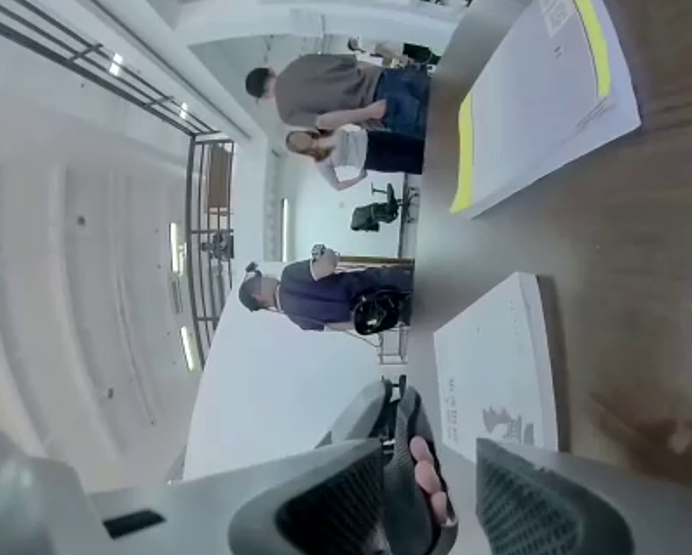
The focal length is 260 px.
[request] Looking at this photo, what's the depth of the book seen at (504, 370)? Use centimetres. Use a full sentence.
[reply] The camera sees the book seen at (504, 370) at a depth of 21.4cm.
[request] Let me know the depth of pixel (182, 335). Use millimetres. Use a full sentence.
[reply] Along the camera's viewing axis, pixel (182, 335) is 4485mm out.
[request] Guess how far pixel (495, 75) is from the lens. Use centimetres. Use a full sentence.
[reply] The z-distance from the camera to pixel (495, 75) is 25.1cm.
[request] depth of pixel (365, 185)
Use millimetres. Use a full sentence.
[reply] In this image, the depth of pixel (365, 185) is roughly 4892mm.
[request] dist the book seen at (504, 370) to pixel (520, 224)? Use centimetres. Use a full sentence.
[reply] Pixel (520, 224) lies at a distance from the book seen at (504, 370) of about 15.0cm.
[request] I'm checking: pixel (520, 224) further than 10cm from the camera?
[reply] Yes
